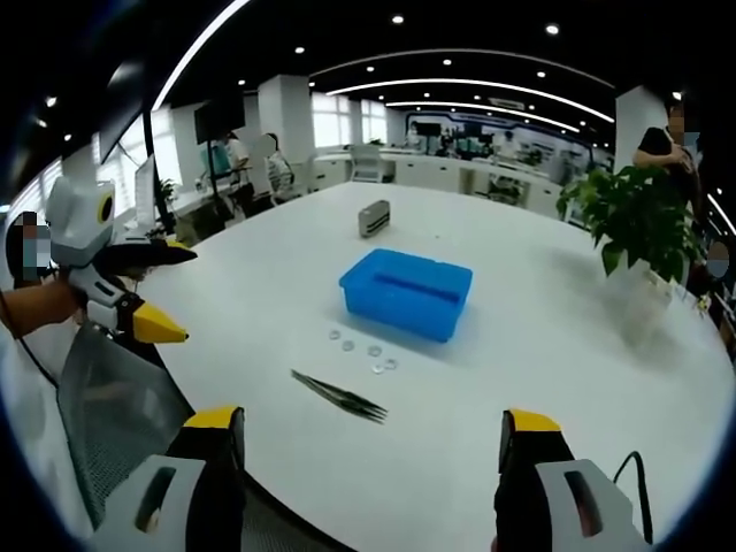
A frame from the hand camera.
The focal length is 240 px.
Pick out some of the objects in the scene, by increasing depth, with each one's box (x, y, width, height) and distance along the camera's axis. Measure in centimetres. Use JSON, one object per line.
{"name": "metal tweezers", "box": [291, 370, 97, 53], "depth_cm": 23.7}
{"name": "blue plastic box", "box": [339, 248, 134, 95], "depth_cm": 37.4}
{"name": "gray stapler", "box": [358, 200, 32, 38], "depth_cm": 56.2}
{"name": "black computer monitor", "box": [194, 93, 52, 51], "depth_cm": 119.4}
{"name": "white office chair", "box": [351, 145, 33, 38], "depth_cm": 281.3}
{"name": "black computer monitor", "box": [463, 123, 20, 15], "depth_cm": 418.0}
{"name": "black computer monitor", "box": [415, 123, 27, 14], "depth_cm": 465.9}

